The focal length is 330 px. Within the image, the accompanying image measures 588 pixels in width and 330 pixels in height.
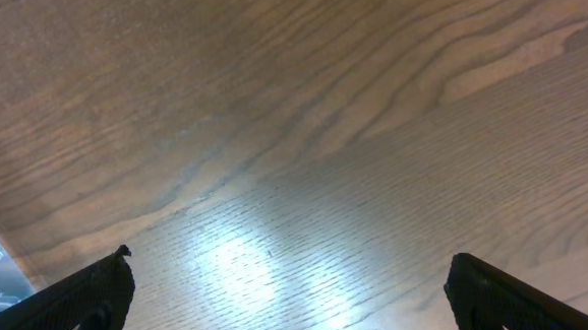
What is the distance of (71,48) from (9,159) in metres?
0.104

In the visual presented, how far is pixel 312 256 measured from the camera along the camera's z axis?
0.292m

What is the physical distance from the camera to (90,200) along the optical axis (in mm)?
265

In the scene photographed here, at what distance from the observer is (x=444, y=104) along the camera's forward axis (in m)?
0.261

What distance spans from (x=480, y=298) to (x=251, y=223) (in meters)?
0.216

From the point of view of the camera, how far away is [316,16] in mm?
237

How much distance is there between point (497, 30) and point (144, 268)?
344 millimetres

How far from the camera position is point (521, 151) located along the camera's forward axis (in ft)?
0.909

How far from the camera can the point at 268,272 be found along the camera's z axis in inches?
11.56

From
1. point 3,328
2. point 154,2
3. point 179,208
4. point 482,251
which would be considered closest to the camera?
point 3,328

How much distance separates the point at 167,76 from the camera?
9.53 inches

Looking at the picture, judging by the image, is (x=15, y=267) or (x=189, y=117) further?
(x=15, y=267)

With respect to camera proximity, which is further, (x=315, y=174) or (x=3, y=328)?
(x=315, y=174)

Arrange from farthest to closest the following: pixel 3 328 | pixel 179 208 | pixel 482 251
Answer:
1. pixel 482 251
2. pixel 179 208
3. pixel 3 328

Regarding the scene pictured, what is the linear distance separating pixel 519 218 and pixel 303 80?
0.227 metres

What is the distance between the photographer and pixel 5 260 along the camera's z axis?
0.272 metres

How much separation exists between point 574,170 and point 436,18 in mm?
180

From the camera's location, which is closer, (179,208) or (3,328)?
(3,328)

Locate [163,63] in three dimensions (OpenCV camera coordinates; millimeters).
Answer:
(-96, -75, 239)

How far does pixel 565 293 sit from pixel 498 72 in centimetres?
22.9

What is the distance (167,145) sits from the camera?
256 millimetres

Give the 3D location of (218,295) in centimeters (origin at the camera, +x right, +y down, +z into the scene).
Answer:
(-6.8, 11.8, 29.7)

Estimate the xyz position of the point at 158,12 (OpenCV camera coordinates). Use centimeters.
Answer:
(-9.7, -10.9, 23.0)
